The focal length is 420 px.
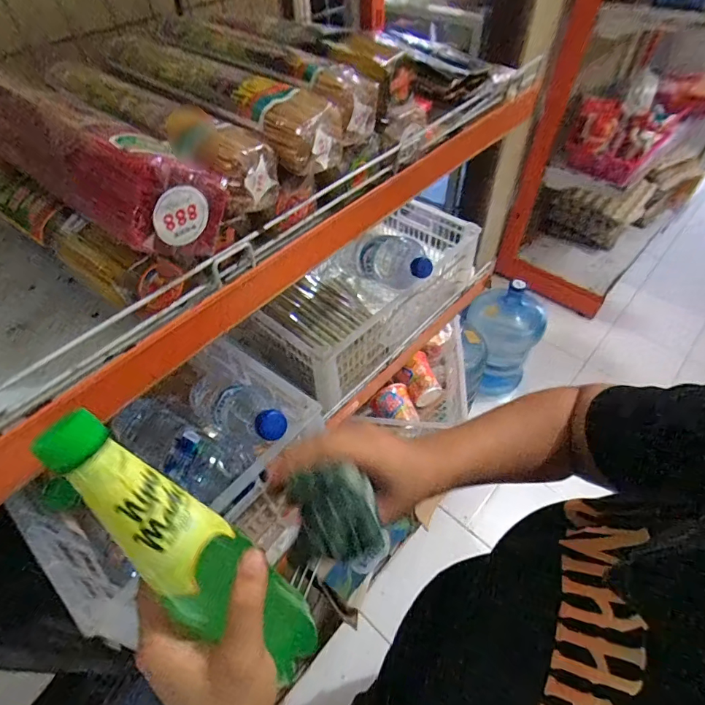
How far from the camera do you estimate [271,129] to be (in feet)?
1.085

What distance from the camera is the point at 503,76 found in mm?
543

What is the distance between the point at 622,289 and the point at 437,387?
1.386 meters

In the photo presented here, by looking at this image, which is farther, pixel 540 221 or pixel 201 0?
pixel 540 221

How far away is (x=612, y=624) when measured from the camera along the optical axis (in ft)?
0.763

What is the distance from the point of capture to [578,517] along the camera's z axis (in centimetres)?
28.6

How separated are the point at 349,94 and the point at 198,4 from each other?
426 mm

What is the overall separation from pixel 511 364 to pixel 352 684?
3.554ft

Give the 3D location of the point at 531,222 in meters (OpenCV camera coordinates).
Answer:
(0.823, -0.595, 1.925)

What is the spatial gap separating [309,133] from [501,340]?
1208mm

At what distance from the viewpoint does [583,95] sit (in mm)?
1759

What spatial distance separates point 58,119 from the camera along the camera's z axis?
29.3 cm

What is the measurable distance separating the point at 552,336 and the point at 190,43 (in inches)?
64.94

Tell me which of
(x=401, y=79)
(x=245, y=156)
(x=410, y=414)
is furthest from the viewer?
(x=410, y=414)

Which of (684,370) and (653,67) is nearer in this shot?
(653,67)

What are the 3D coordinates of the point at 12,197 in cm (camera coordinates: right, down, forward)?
(-29.4, -13.4, 36.1)

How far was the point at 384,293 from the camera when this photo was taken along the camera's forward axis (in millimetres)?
835

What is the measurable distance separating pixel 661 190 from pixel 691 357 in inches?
30.85

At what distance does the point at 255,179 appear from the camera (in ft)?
1.047

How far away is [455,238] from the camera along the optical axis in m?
0.785

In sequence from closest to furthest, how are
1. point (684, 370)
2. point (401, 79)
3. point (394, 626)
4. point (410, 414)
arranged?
point (401, 79), point (410, 414), point (394, 626), point (684, 370)

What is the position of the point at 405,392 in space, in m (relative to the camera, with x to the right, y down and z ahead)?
(0.127, 0.095, 1.003)

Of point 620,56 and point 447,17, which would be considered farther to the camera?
point 620,56
